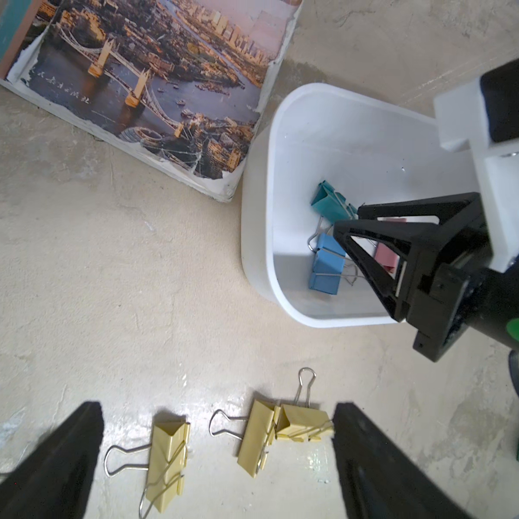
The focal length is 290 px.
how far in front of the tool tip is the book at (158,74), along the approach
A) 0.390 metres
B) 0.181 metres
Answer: B
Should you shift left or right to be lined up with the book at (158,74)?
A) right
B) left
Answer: B
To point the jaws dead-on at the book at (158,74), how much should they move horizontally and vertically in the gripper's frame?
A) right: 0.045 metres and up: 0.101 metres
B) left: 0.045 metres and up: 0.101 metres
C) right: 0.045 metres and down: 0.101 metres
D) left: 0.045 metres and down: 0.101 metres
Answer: B
